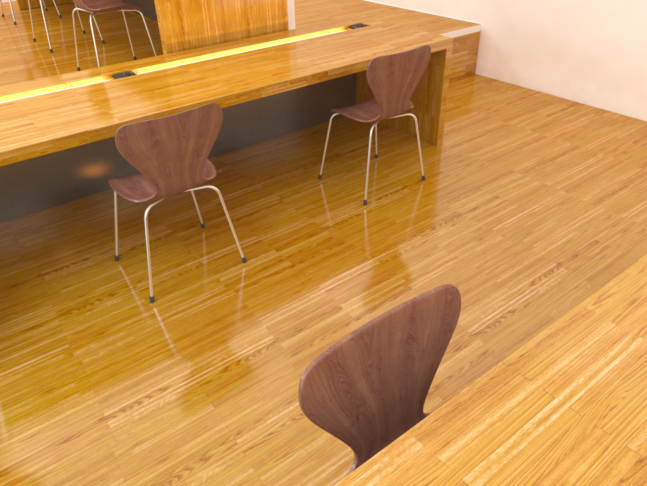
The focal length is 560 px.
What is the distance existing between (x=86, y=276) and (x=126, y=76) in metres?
0.92

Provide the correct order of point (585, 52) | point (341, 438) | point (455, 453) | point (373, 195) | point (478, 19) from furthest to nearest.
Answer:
point (478, 19)
point (585, 52)
point (373, 195)
point (341, 438)
point (455, 453)

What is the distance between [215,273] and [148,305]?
0.30m

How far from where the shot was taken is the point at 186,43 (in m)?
2.90

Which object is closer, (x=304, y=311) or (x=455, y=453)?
(x=455, y=453)

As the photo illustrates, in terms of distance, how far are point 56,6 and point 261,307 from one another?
3971 mm

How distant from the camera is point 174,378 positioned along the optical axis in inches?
71.2

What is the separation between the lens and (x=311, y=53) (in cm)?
279

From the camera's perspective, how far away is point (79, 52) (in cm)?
379

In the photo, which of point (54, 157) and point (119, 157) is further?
point (119, 157)

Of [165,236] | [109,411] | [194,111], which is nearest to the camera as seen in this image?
[109,411]

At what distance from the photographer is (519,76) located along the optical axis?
417 centimetres

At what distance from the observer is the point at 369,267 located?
7.54 feet

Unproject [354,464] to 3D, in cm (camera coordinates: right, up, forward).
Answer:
(6, -42, 107)

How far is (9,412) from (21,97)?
1351mm

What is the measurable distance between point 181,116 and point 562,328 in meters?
1.36

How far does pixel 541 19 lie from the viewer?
388 cm

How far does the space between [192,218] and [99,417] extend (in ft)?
3.80

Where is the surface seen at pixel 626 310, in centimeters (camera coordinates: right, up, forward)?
(61, -14, 113)

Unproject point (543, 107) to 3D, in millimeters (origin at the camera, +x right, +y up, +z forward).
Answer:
(1489, 912, 3789)

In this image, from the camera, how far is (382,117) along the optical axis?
261 cm

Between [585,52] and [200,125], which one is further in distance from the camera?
[585,52]

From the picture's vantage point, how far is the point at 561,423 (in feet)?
2.96
